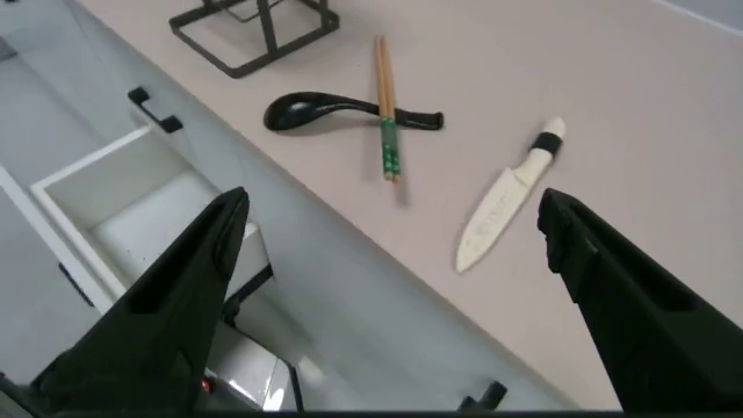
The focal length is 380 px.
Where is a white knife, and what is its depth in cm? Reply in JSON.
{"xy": [506, 195], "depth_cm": 31.0}
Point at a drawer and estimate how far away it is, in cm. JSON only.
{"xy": [124, 197], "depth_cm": 74.7}
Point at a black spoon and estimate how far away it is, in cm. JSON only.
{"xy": [295, 109], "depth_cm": 33.4}
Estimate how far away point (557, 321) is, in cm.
26.4
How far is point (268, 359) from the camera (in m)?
0.747
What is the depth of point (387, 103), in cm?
34.3
